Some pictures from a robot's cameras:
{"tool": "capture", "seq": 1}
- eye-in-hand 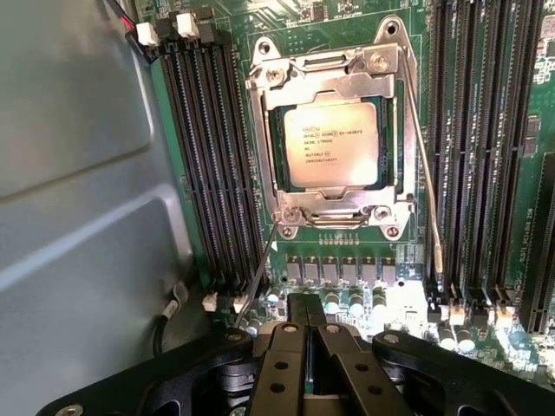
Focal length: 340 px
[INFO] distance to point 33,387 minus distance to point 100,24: -0.032m
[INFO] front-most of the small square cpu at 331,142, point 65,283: point 65,283
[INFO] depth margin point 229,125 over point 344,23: 0.030m
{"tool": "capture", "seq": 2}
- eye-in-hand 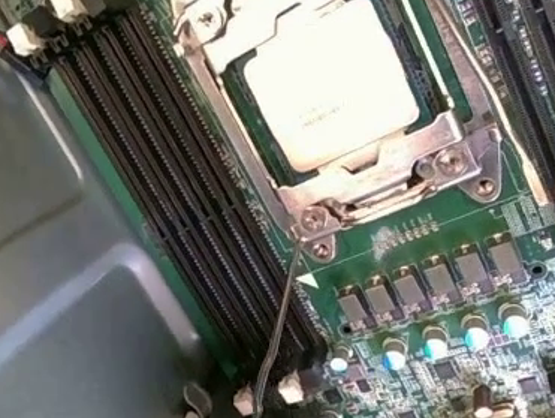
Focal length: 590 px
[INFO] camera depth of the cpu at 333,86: 0.177m
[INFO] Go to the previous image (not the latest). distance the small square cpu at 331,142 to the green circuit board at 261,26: 0.062m
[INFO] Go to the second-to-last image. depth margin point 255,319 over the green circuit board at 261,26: 0.069m
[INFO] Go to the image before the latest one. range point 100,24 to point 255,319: 0.182m
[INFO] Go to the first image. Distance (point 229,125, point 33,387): 0.135m
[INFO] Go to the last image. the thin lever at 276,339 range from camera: 0.209m
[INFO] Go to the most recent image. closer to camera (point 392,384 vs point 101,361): point 101,361
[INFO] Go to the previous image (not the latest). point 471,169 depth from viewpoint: 0.155m
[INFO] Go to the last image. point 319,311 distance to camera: 0.215m
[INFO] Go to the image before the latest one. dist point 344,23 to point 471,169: 0.087m
